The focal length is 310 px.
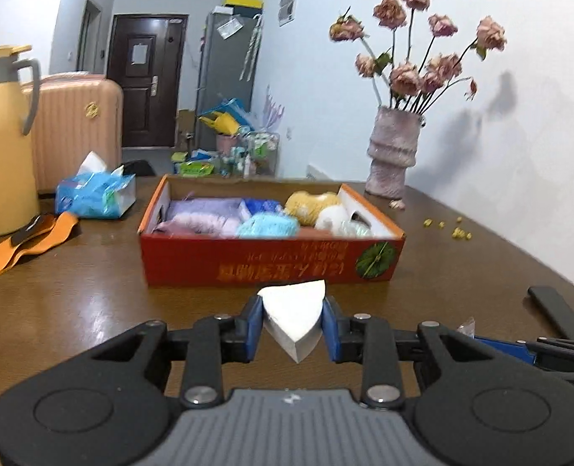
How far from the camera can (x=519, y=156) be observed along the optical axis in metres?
0.600

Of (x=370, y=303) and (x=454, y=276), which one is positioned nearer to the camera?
(x=370, y=303)

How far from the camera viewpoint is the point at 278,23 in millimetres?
2196

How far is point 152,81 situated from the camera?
3969 millimetres

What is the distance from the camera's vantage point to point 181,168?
286.3 cm

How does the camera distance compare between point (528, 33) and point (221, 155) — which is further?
point (221, 155)

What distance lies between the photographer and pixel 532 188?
57.5 cm

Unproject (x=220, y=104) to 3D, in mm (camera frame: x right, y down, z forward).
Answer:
(-668, -1270, 2876)

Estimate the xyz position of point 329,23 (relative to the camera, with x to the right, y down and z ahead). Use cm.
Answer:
(23.0, -117.4, 145.5)

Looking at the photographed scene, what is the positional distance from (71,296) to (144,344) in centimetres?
29.8

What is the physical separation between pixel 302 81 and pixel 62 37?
7.605 feet

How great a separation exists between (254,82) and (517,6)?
9.068 ft

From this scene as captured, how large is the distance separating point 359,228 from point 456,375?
1.217 ft

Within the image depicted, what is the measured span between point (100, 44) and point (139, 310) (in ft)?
15.131

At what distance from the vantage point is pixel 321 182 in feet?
1.892

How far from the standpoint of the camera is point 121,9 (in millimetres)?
3243

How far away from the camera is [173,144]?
4469mm

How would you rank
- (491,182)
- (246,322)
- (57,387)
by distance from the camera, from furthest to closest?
(491,182) > (246,322) > (57,387)

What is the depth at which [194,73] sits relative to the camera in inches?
162.10

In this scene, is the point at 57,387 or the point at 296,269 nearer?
the point at 57,387

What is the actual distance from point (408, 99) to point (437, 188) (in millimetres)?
323

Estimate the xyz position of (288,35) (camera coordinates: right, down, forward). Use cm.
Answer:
(0.7, -148.3, 201.3)

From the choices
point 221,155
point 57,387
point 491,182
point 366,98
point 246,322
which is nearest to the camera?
point 57,387
